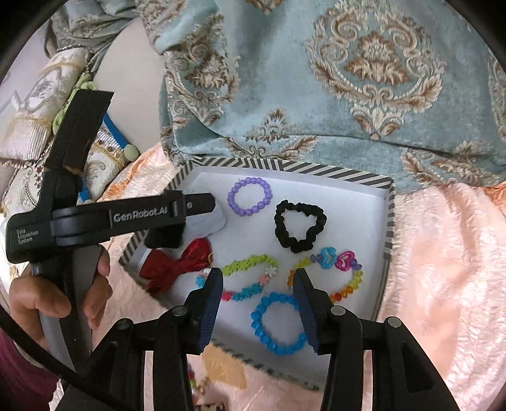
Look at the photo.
Question: Counting objects from the left edge of the photo, would the black scrunchie be counted before the red bow?
Answer: no

Question: If the red bow were moved to the other side of the black scrunchie, which way would it travel in the picture, left or right?
Answer: right

